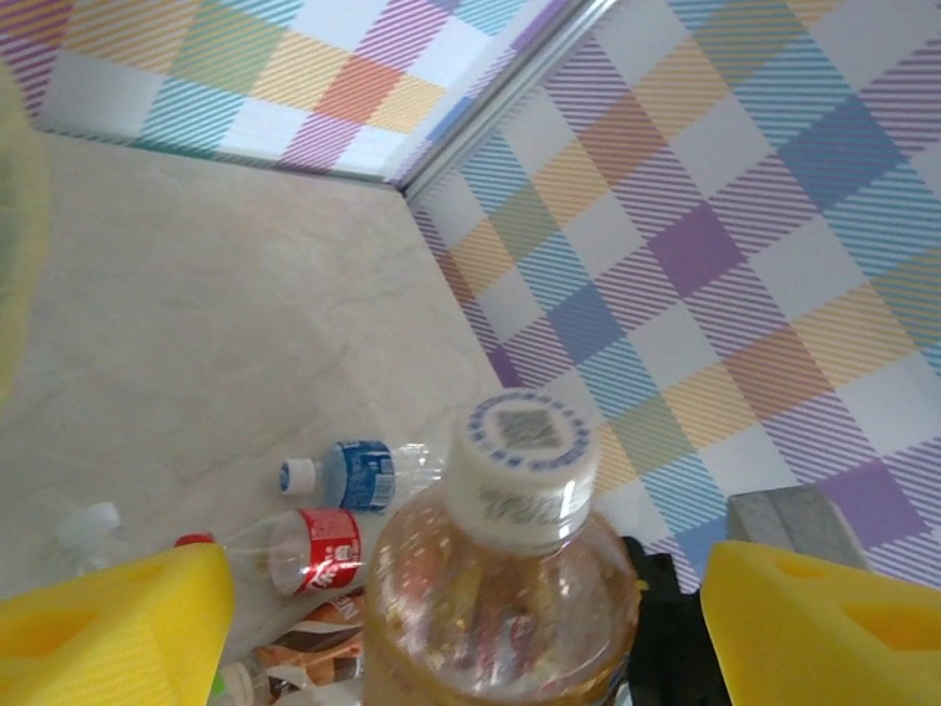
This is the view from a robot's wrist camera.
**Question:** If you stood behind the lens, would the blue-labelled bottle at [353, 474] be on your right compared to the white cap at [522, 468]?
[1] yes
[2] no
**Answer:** 2

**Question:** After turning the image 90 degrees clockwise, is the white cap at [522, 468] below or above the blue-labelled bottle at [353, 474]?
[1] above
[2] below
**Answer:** 2

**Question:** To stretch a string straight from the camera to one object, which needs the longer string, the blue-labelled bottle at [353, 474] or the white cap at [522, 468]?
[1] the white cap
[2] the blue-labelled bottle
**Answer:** 2

